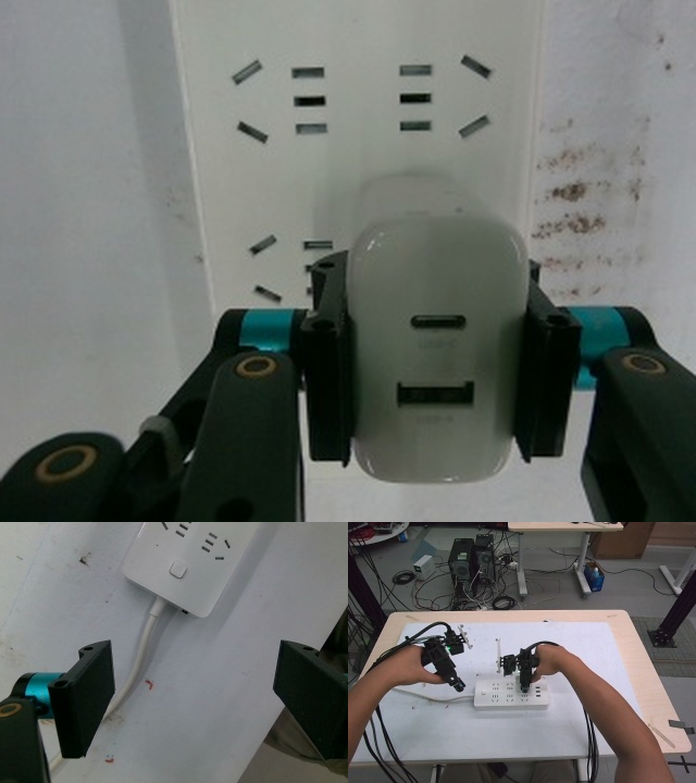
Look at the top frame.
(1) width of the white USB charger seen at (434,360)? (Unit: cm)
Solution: 3.0 cm
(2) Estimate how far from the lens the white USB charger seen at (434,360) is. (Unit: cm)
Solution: 8.5 cm
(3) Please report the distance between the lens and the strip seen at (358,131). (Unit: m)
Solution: 0.115 m
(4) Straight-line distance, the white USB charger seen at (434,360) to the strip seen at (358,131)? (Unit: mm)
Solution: 59 mm
